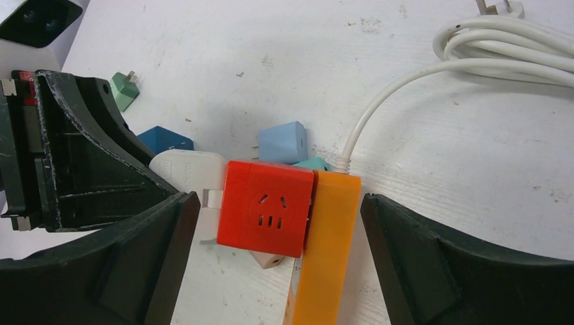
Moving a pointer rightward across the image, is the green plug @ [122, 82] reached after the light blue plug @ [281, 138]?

no

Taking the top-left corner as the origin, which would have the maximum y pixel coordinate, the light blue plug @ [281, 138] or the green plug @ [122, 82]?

the light blue plug

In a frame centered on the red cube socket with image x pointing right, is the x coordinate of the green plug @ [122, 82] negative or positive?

negative

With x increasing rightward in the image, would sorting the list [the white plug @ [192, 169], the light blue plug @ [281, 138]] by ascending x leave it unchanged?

yes

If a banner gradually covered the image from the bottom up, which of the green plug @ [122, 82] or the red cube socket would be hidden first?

the red cube socket

